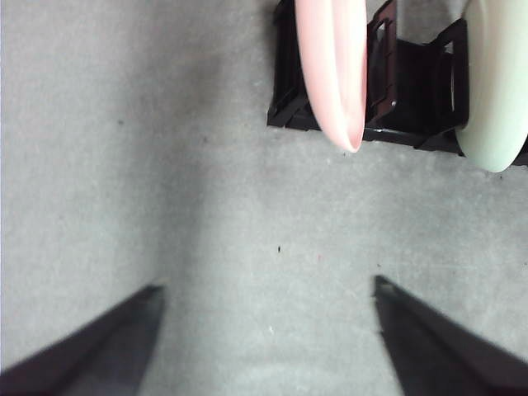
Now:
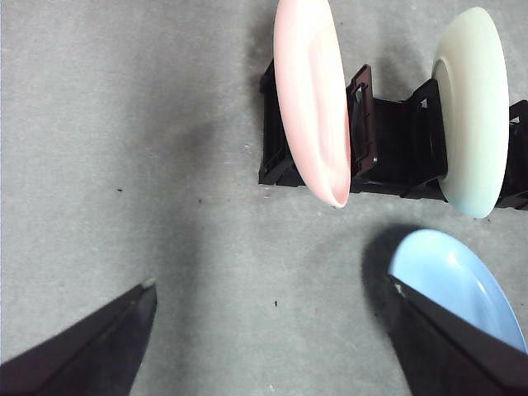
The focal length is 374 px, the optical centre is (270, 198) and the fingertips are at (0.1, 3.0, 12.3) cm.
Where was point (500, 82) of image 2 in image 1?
out of view
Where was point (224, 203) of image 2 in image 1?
[230, 143]
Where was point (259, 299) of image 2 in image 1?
[262, 244]
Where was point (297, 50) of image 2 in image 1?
out of view
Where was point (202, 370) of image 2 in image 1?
[203, 309]
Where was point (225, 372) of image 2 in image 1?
[226, 312]
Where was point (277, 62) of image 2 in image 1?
out of view
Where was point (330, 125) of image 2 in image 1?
[348, 63]
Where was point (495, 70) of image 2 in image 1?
out of view
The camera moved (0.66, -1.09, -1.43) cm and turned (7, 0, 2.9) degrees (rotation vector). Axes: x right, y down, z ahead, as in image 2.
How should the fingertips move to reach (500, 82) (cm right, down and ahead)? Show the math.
Same point in image 1: out of view, so can't triangulate
Estimated depth: about 28.0 cm
Right of the camera = (x - centre x) * depth / focal length = (500 - 270) * 28.0 / 374 = 17.2 cm
Down from the camera = (y - centre y) * depth / focal length = (82 - 198) * 28.0 / 374 = -8.7 cm
Offset = (right, down, depth) - fingertips = (17.2, -8.7, 28.0) - (0.1, 3.0, 12.3) = (17.1, -11.7, 15.7) cm
If I closed now, would that point be between the fingertips? no
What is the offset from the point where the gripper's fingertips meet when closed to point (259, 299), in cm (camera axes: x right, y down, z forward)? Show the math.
Same point in image 1: (262, 244)
Lens distortion: small
Corrected for the turn = (262, 244) rotated by (-7, 0, -2.9) degrees = (265, 292)
Parallax in y = 292 - 299 = -7 px, too small to triangulate
Estimated depth: about 35.8 cm
Right of the camera = (x - centre x) * depth / focal length = (259 - 270) * 35.8 / 374 = -1.1 cm
Down from the camera = (y - centre y) * depth / focal length = (299 - 198) * 35.8 / 374 = 9.7 cm
Offset = (right, down, depth) - fingertips = (-1.1, 9.7, 35.8) - (0.1, 3.0, 12.3) = (-1.2, 6.7, 23.5) cm
If I closed now, would that point be between the fingertips? no
